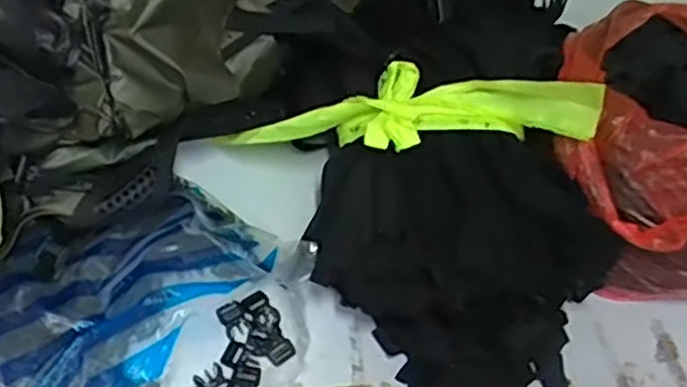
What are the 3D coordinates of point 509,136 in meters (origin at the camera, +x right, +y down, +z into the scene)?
(0.137, -0.047, 0.602)

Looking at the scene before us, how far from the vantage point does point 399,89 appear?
0.61 meters

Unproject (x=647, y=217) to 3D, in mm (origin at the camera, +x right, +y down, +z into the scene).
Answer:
(231, 18, 552)

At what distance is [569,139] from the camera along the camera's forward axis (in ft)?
1.91

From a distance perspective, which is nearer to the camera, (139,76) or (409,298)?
(409,298)

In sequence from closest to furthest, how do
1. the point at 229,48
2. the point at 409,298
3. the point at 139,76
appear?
1. the point at 409,298
2. the point at 139,76
3. the point at 229,48

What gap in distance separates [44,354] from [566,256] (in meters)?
0.40

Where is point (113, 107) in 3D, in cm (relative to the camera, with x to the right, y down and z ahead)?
(-18.7, -7.0, 58.9)

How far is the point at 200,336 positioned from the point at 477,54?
0.33 m

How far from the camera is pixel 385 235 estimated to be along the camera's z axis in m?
0.55

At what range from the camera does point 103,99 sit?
588 millimetres

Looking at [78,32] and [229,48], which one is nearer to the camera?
[78,32]

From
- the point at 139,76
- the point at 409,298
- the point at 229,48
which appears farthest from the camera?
the point at 229,48

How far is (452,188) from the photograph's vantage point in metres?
0.58

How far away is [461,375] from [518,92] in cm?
22.6

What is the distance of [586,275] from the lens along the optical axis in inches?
22.56

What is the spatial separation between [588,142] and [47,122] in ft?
1.39

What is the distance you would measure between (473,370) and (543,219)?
0.13 meters

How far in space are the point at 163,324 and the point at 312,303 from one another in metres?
0.15

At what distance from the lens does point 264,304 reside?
0.61 metres

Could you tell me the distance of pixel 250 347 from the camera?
58.0cm

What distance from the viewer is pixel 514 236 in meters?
0.57

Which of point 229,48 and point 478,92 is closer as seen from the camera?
point 478,92
